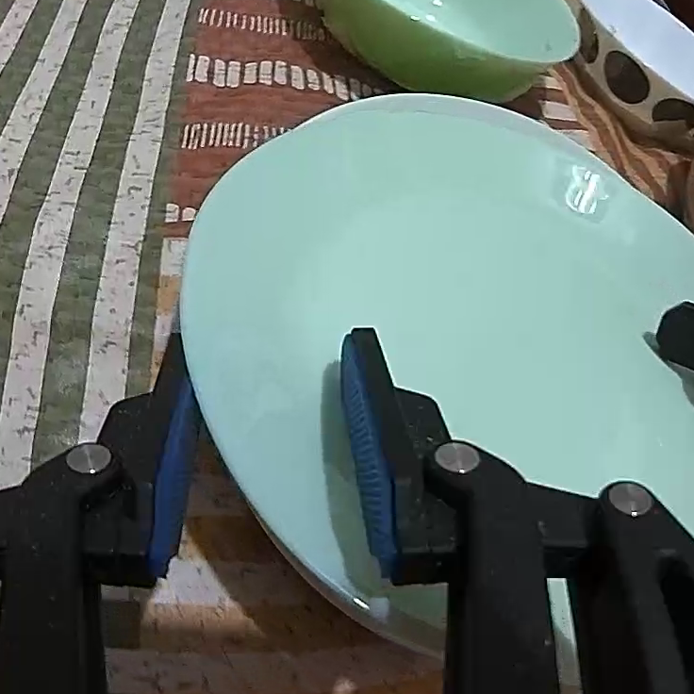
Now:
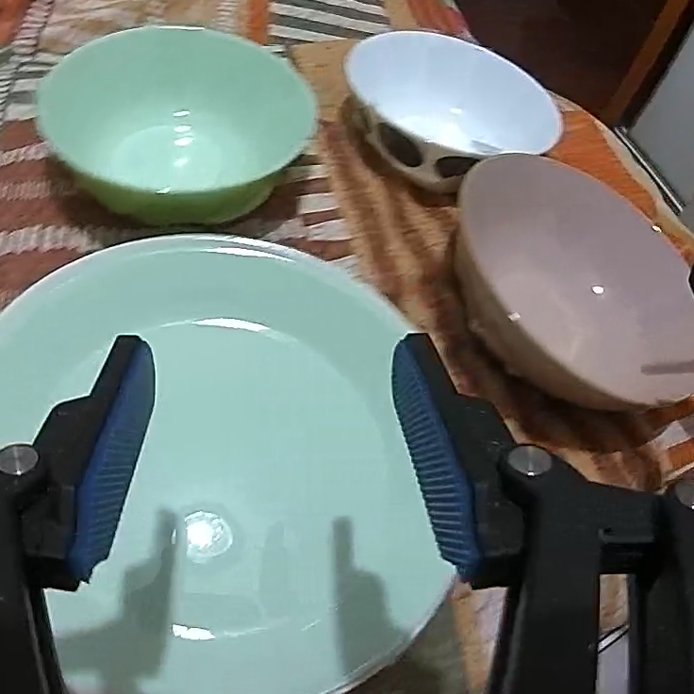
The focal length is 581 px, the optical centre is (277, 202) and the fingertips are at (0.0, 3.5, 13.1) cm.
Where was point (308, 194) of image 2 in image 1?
[549, 101]
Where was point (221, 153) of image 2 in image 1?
[483, 33]
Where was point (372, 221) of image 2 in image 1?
[608, 141]
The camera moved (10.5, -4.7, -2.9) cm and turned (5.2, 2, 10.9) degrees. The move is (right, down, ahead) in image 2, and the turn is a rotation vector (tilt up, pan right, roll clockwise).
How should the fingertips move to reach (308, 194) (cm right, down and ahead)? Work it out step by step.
In image 1: (549, 101)
Lens distortion: too large to triangulate
Estimated depth ~ 31.4 cm
Right of the camera = (x - centre x) * depth / focal length = (308 - 277) * 31.4 / 581 = 1.7 cm
Down from the camera = (y - centre y) * depth / focal length = (194 - 202) * 31.4 / 581 = -0.4 cm
Offset = (right, down, depth) - fingertips = (1.7, -0.4, 31.4) - (0.0, 3.5, 13.1) = (1.7, -3.9, 18.3) cm
Between the fingers? no
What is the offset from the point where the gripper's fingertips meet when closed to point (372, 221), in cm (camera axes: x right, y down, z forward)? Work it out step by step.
In image 1: (608, 141)
Lens distortion: too large to triangulate
Estimated depth ~ 29.9 cm
Right of the camera = (x - centre x) * depth / focal length = (372 - 277) * 29.9 / 581 = 4.9 cm
Down from the camera = (y - centre y) * depth / focal length = (221 - 202) * 29.9 / 581 = 1.0 cm
Offset = (right, down, depth) - fingertips = (4.9, 1.0, 29.9) - (0.0, 3.5, 13.1) = (4.9, -2.5, 16.8) cm
Between the fingers? no
